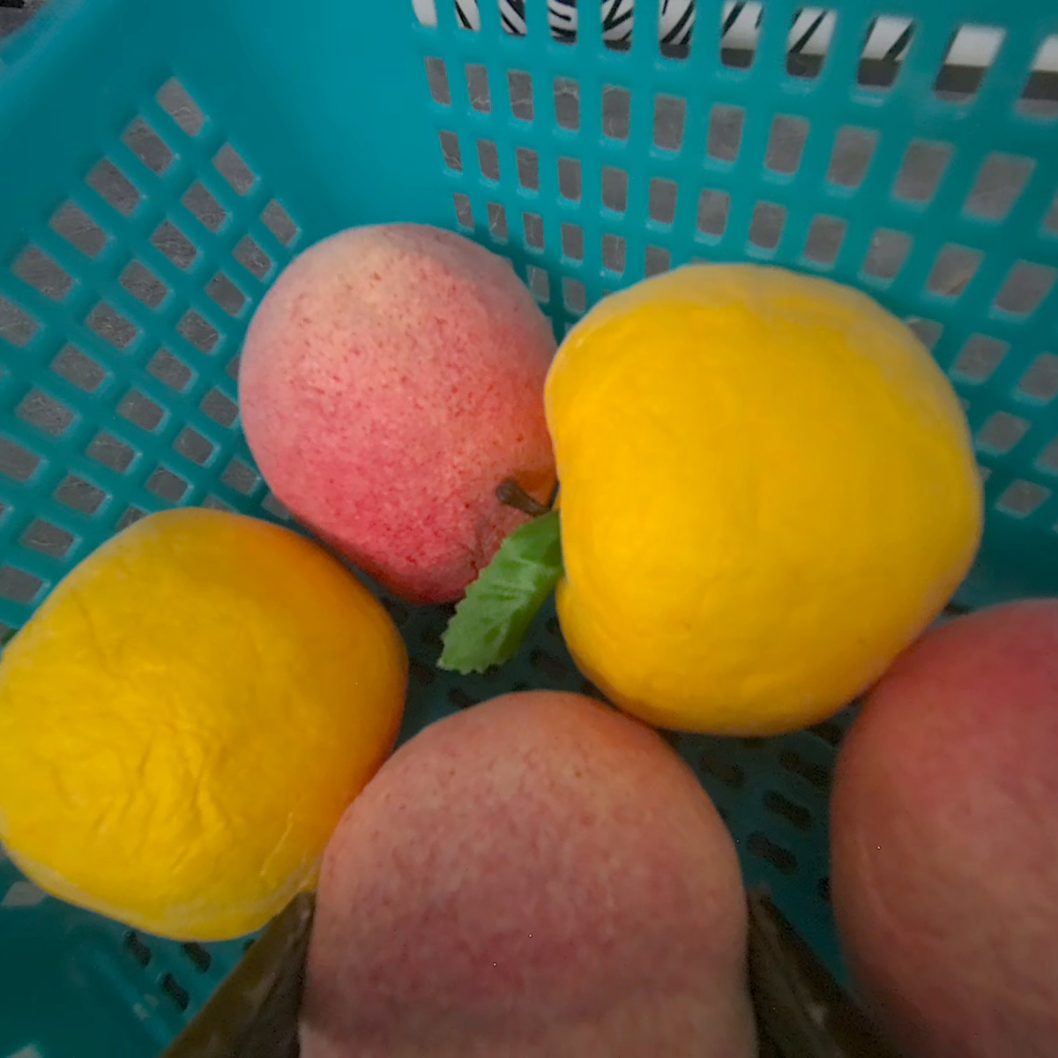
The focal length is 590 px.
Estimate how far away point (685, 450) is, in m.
0.077
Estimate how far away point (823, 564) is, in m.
0.076
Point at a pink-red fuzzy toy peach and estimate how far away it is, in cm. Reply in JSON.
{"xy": [396, 358], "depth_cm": 10.6}
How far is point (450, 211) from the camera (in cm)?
14.2
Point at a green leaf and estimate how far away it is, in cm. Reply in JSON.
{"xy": [502, 604], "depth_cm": 10.7}
